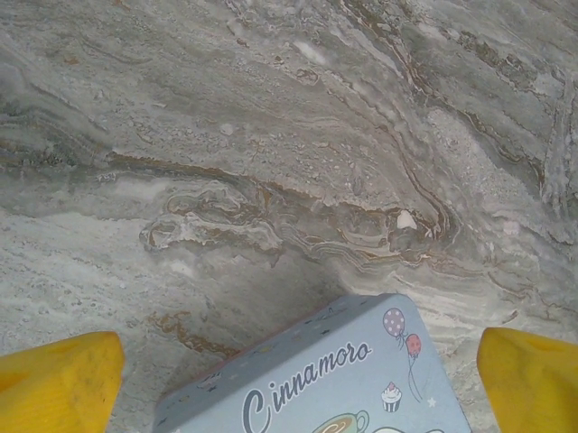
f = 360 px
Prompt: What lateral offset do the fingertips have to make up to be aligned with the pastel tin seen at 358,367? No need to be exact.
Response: right 4 cm

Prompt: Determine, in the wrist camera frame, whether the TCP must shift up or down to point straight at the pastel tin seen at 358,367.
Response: down

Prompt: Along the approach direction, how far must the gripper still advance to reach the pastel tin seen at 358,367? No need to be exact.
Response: 8 cm

